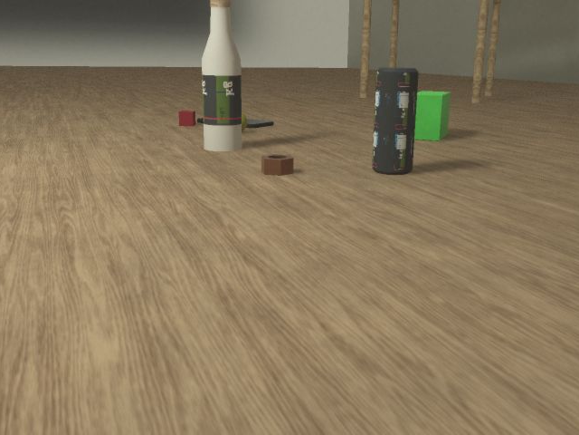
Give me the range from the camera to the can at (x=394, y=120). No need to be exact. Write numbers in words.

seventy-six centimetres

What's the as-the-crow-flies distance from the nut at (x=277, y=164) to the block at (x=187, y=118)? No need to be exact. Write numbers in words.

fifty-four centimetres

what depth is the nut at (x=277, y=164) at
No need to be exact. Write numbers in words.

seventy-seven centimetres

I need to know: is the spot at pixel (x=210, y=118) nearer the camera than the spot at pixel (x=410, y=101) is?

no

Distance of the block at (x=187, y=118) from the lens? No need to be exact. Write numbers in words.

one hundred twenty-five centimetres

